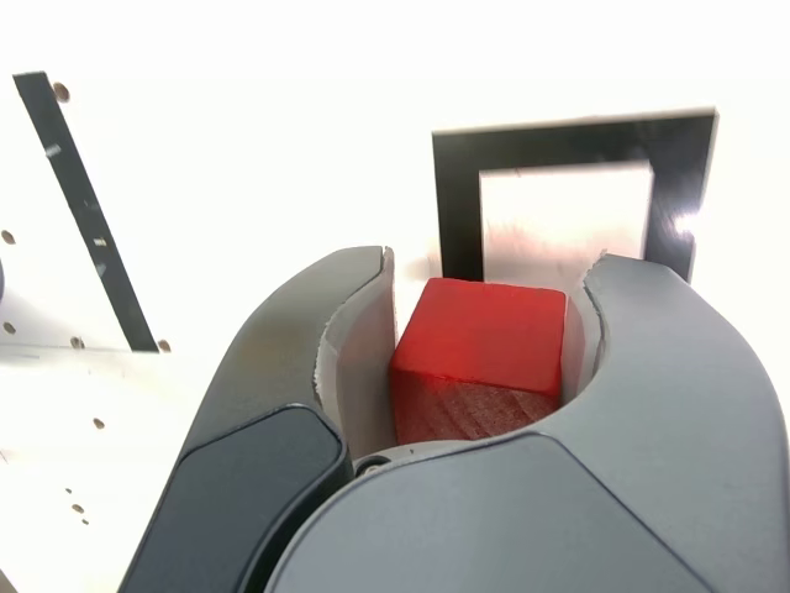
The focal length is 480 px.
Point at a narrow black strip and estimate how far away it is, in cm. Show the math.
Pixel: (89, 213)
Edge pixels: (29, 73), (148, 351)
Span in the image = √((148 − 29)² + (351 − 73)²) = 302 px
Real span ≈ 14.8 cm
Distance from the camera = focal length × real span / span in the image = 480 × 14.8 / 302 = 23.5 cm
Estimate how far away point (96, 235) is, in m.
0.25
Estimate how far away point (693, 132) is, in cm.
16.3
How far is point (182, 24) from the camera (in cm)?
18.9
